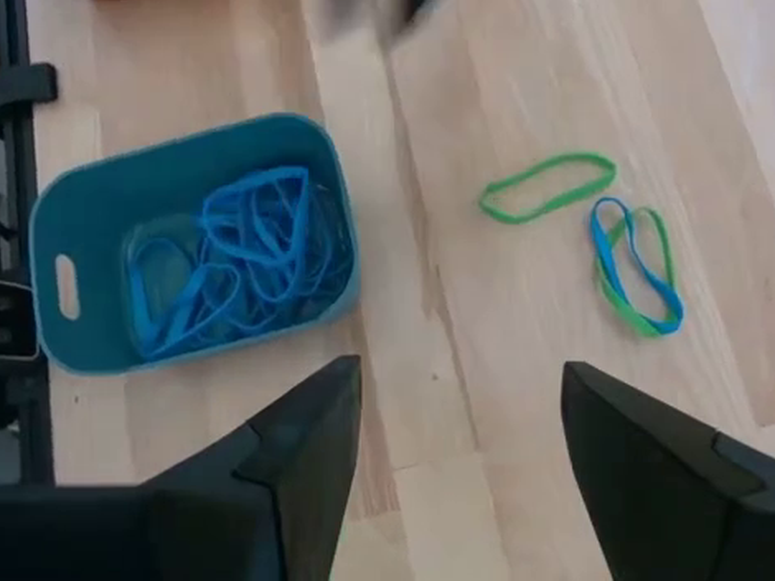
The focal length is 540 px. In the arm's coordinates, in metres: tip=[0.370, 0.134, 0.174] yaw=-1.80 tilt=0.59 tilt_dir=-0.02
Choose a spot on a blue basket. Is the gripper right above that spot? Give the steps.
Blue basket: pixel (192, 235)
Going straight down, the gripper lands at: (482, 395)
Error right in the image ~ -0.165 m
Error up in the image ~ 0.090 m
Image right, in the arm's axes = (cos(yaw), sin(yaw)) = (cos(-1.80), sin(-1.80)) = (-0.227, -0.974)
Image up, in the arm's axes = (-sin(yaw), cos(yaw)) = (0.974, -0.227)
Move = error right * image right + error up * image up = -0.165 * (-0.227, -0.974) + 0.090 * (0.974, -0.227) = (0.125, 0.140) m
New position = tip + move = (0.370, 0.134) + (0.125, 0.140) = (0.495, 0.274) m
Length of the move = sqrt(0.125**2 + 0.140**2) = 0.188 m
Lined up (within 0.02 m)? 0.188 >= 0.02, so no
